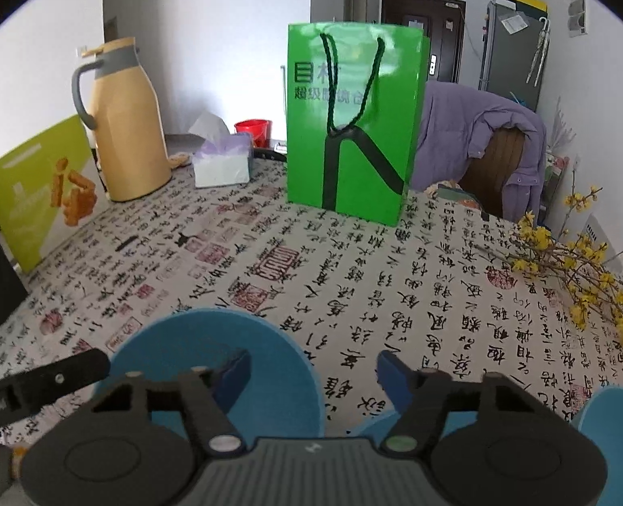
The spot at pixel x=124, y=249 from the tissue box located at x=221, y=163, distance in cm? Leave out the unit.
22.3
In terms of distance to the camera, which is greater: the green paper bag located at x=350, y=135 or the purple jacket located at x=475, y=135?
purple jacket
What depth would a depth sensor at the camera report for the tissue box located at x=221, y=163 in cm? Leave out the unit.
50.2
Depth to the yellow jug located at x=126, y=127, please. Report lengths in cm. Leave out the unit.
42.9
Tell me the distance between the camera and the blue bowl located at x=200, y=337. Report lengths in cm. Leave out the unit.
20.3
What's the depth to the spot at pixel x=266, y=95 in cm? Leave out the unit.
263.4
